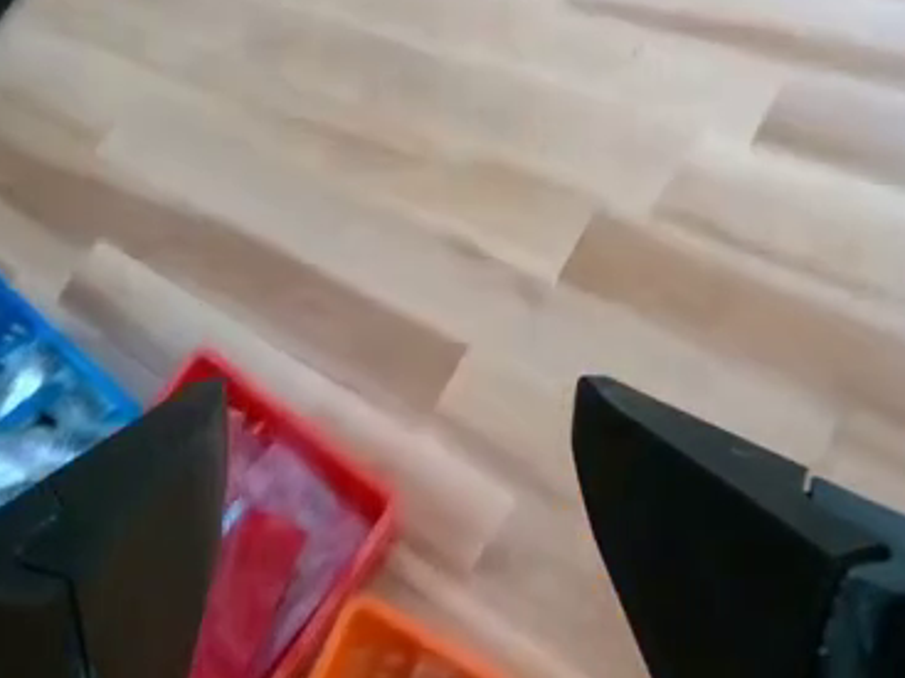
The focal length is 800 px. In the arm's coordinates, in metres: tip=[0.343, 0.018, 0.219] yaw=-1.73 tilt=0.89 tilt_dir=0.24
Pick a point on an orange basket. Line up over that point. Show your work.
Orange basket: at (388, 659)
Spot straight below the gripper: (627, 563)
Offset right in the picture ≈ -0.084 m
Offset up in the picture ≈ -0.033 m
Picture right, in the arm's axes = (cos(yaw), sin(yaw)) = (cos(-1.73), sin(-1.73)) = (-0.159, -0.987)
Picture up, in the arm's axes = (-sin(yaw), cos(yaw)) = (0.987, -0.159)
Move = offset right × picture right + offset up × picture up = -0.084 × (-0.159, -0.987) + (-0.033) × (0.987, -0.159) = (-0.019, 0.088) m
Target = tip + move = (0.343, 0.018) + (-0.019, 0.088) = (0.324, 0.106) m
Distance to move = √((-0.019)² + 0.088²) = 0.090 m
Lined up before the move (within 0.02 m)? 0.090 ≥ 0.02, so no
